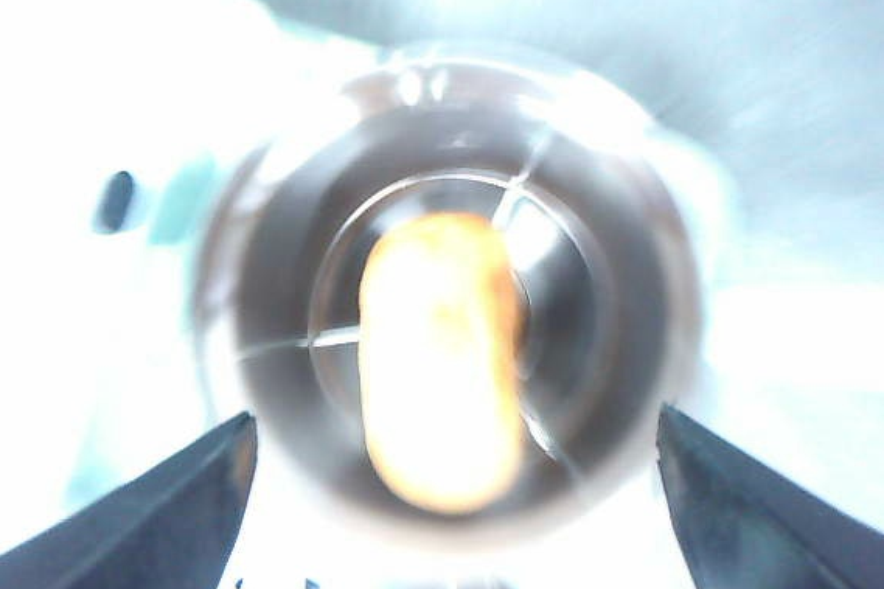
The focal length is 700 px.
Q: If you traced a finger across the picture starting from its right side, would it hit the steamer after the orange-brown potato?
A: Yes.
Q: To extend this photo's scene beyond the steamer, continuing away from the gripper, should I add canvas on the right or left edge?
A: Left.
